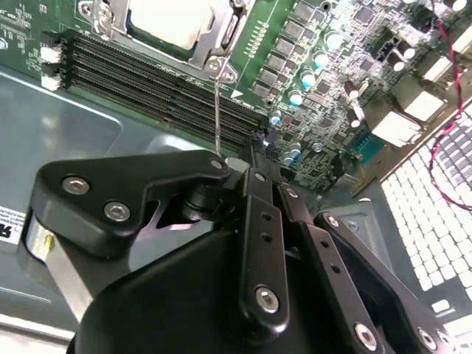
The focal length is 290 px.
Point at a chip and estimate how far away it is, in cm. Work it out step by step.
Position in the image: (276, 62)
Edges: (268, 58), (283, 66)
Apparent size = √((283 - 268)² + (66 - 58)²) = 17 px
Actual size ≈ 1.1 cm
Depth = focal length × actual size / apparent size = 290 × 1.1 / 17 = 18.8 cm
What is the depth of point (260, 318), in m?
0.057
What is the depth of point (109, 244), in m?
0.067
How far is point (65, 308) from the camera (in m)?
0.121
